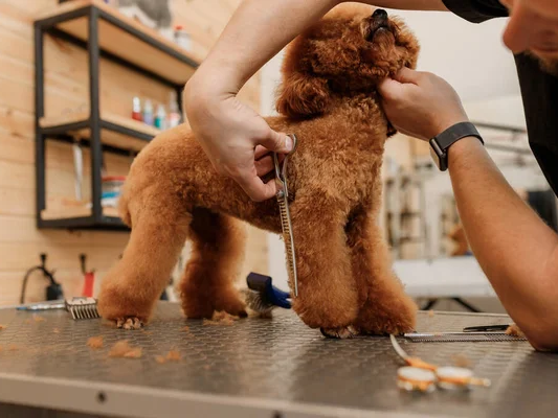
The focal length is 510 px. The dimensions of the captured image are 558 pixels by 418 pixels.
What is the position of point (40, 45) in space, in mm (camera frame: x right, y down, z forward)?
(-766, -526, 1664)

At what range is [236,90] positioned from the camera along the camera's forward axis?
0.70 meters

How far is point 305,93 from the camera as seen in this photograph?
76cm

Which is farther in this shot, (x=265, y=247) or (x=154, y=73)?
(x=265, y=247)

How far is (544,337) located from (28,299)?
5.01 ft

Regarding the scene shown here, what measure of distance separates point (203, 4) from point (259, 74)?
0.59m

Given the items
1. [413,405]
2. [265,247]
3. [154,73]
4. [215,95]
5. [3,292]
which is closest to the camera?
[413,405]

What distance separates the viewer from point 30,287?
164 centimetres

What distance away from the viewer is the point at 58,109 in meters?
1.75

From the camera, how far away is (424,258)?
3.10 meters

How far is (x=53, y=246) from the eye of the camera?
170 centimetres

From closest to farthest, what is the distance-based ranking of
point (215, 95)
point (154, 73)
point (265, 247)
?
point (215, 95)
point (154, 73)
point (265, 247)

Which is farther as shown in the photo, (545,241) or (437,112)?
(437,112)

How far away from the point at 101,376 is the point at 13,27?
58.4 inches

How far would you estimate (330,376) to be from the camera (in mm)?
494

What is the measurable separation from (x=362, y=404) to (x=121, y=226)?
1533mm

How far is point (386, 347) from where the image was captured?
667 millimetres

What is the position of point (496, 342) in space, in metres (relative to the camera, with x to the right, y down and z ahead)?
(0.31, 0.19, 0.72)

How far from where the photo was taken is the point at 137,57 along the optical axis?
2.02 metres

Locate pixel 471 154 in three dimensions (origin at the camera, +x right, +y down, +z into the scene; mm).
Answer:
(255, -73, 671)

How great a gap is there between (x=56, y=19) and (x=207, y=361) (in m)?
1.45

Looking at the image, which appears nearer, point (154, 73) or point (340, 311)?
point (340, 311)

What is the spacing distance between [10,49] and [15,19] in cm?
10
